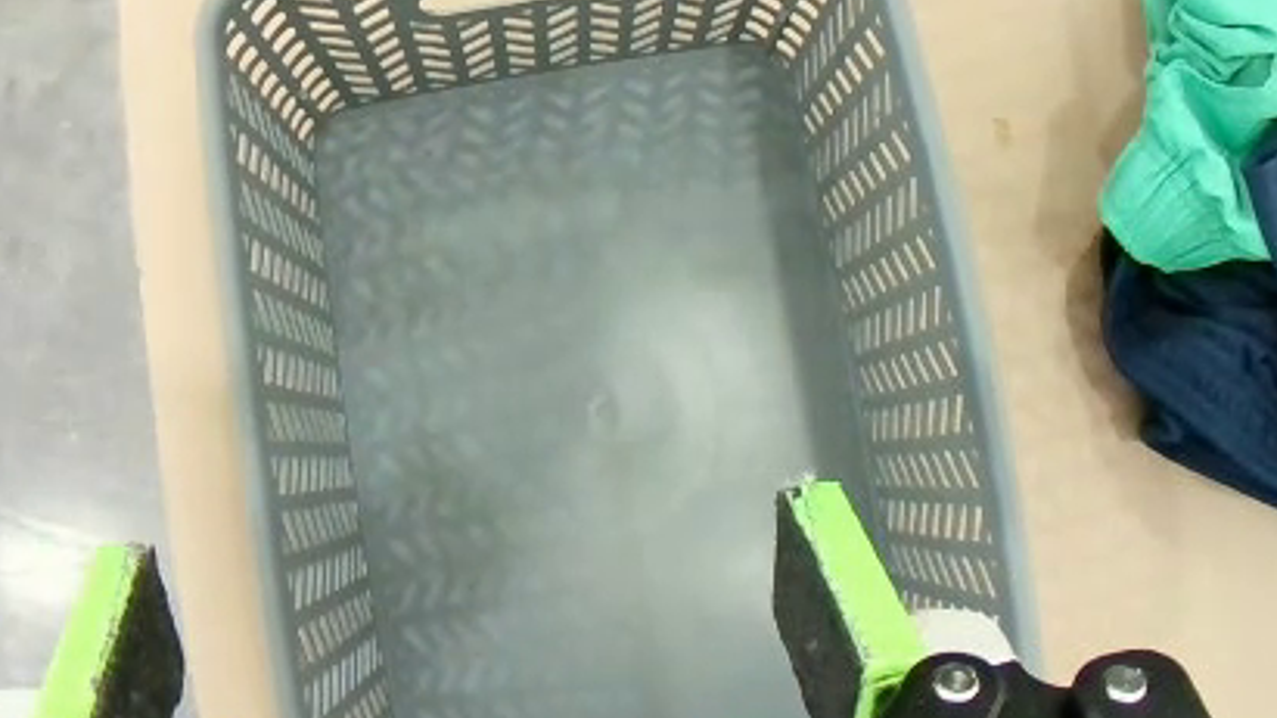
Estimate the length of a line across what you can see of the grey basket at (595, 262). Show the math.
Real span ≈ 21.9 cm
Edges: (260, 453), (974, 351)
Apparent span = √((974 − 260)² + (453 − 351)²) = 721 px
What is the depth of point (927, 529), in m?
0.360
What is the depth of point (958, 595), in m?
0.336
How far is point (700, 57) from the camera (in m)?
0.461
